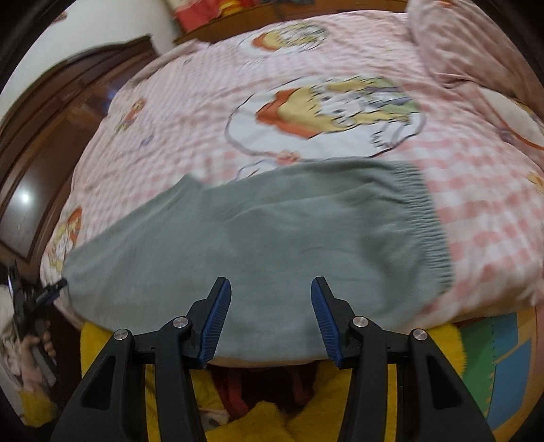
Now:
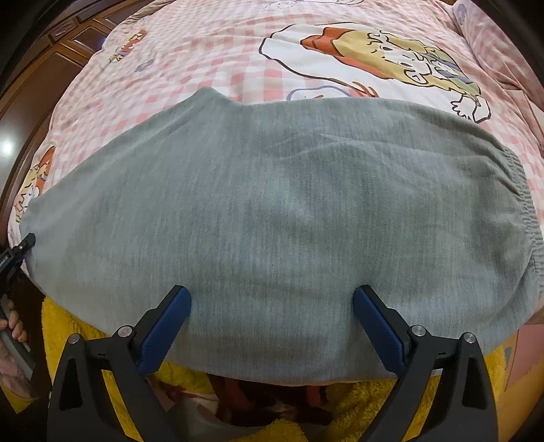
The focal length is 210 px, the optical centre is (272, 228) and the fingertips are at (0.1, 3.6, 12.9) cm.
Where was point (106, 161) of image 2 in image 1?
[130, 226]
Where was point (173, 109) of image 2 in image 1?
[170, 190]
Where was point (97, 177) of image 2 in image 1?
[126, 236]
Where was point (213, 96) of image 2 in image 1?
[192, 181]
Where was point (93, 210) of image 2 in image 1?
[126, 257]
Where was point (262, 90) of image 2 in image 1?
[222, 171]
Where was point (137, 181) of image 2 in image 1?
[152, 239]
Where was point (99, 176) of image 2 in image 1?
[127, 236]
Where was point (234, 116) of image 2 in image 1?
[203, 195]
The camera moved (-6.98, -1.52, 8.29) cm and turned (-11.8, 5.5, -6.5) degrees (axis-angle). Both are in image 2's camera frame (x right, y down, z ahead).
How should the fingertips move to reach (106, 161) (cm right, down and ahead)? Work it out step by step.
Match in image 1: (130, 226)
Lens distortion: too large to triangulate
Estimated depth ~ 14.9 cm
Right of the camera ~ -16.2 cm
Down from the camera ~ -6.5 cm
From the fingertips = (right, down, depth) - fingertips = (-16.2, -6.5, 14.9) - (0.1, 3.6, 12.9) = (-16.3, -10.1, 2.0) cm
Would closing now pinch that exact spot? no
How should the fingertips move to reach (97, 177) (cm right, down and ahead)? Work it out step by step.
Match in image 1: (126, 236)
Lens distortion: too large to triangulate
Estimated depth ~ 14.3 cm
Right of the camera ~ -16.6 cm
Down from the camera ~ -4.9 cm
From the fingertips = (right, down, depth) - fingertips = (-16.6, -4.9, 14.3) - (0.1, 3.6, 12.9) = (-16.7, -8.5, 1.4) cm
Would closing now pinch that exact spot? no
